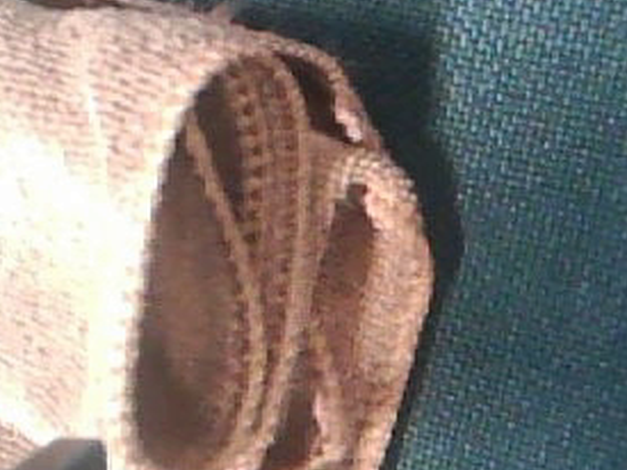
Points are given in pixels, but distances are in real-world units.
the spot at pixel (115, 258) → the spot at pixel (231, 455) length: 28 mm
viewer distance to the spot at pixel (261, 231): 139 mm
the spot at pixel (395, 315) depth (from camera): 150 mm
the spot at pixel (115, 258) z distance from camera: 130 mm
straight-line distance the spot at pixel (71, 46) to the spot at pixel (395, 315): 52 mm
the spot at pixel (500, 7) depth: 154 mm
